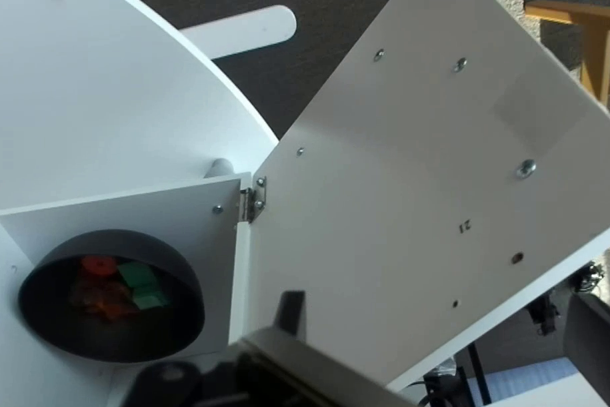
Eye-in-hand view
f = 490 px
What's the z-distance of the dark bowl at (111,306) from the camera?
53.2 cm

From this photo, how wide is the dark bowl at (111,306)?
17.0 cm

